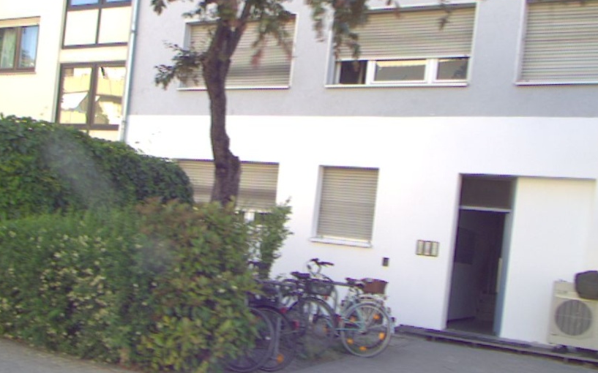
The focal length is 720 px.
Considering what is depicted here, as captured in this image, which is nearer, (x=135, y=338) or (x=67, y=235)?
(x=135, y=338)

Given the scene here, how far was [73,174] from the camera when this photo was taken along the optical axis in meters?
9.07

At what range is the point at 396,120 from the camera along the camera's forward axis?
13.4m

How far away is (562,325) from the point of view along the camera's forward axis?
11303 mm

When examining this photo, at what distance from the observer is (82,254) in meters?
6.76

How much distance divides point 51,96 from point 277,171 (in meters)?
6.47

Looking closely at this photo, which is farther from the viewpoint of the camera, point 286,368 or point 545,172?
point 545,172

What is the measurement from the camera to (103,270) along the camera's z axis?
662cm

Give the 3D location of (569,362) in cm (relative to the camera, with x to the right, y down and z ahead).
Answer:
(412, 261, 1125)

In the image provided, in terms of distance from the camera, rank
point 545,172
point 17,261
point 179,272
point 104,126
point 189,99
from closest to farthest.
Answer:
point 179,272 < point 17,261 < point 545,172 < point 189,99 < point 104,126

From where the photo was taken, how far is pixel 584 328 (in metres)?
11.3

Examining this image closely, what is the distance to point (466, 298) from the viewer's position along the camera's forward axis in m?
15.7

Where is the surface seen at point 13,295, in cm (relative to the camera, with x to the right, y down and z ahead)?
(-307, 112, 747)

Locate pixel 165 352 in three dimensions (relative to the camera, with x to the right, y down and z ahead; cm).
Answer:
(-124, 148, 647)

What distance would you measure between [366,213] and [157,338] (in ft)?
25.2

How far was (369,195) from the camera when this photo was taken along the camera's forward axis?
13.7 m

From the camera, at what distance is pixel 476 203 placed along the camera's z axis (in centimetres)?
1292

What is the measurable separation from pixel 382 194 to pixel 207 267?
282 inches

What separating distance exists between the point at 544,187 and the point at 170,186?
6196 mm

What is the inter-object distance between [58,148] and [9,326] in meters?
2.51

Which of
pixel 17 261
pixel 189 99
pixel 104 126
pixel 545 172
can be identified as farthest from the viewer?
pixel 104 126

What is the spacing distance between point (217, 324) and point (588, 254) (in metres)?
7.75

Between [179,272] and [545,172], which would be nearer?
[179,272]
